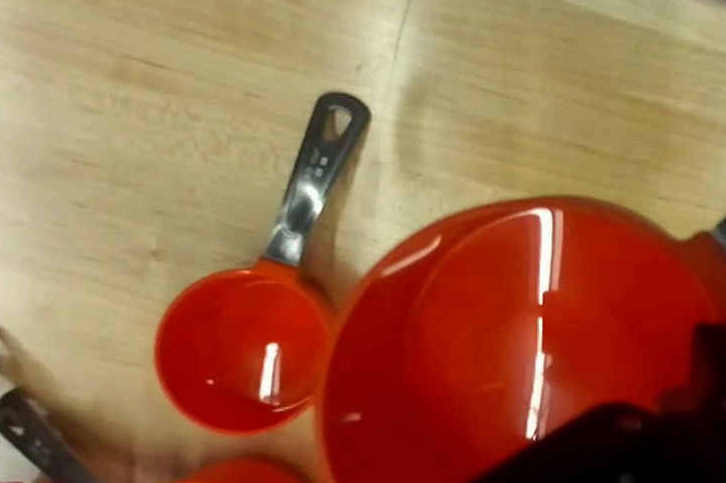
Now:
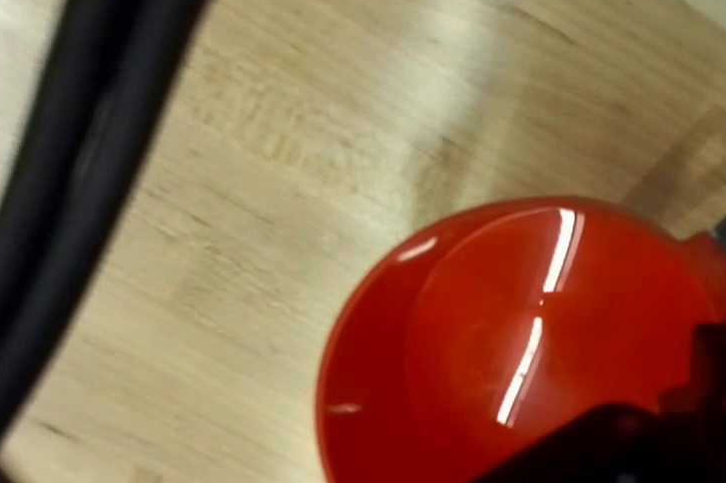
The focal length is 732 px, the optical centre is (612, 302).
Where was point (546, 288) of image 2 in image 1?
moved
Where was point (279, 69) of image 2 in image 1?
out of view
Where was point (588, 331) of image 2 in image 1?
moved
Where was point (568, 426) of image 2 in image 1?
on the gripper
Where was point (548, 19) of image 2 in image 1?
out of view
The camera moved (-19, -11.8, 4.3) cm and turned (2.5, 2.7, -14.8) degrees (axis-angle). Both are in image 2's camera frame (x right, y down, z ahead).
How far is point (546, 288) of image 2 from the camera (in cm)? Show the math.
In image 1: it moved, so can't triangulate
Depth ≈ 17.5 cm
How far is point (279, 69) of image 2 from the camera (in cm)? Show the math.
In image 1: out of view, so can't triangulate
Depth ≈ 21.1 cm
